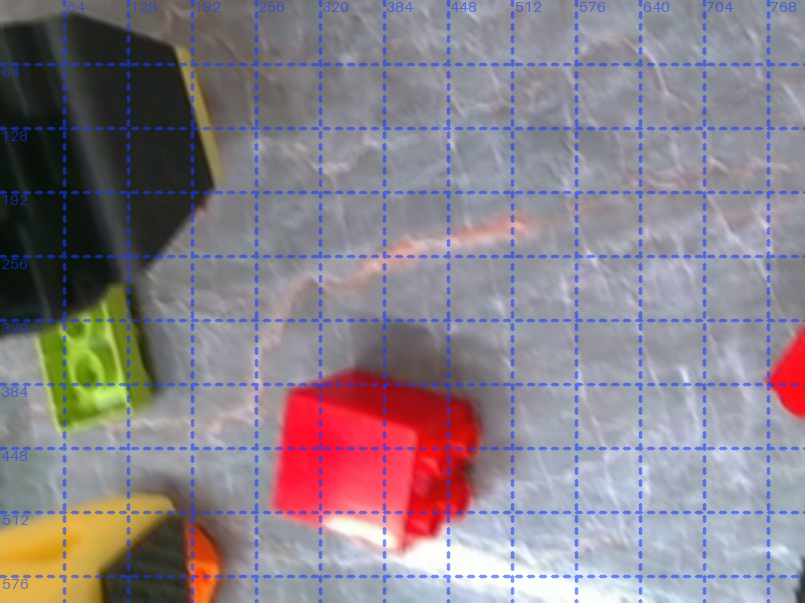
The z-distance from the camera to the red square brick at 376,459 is 24 centimeters.
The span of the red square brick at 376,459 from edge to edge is 5 centimeters.
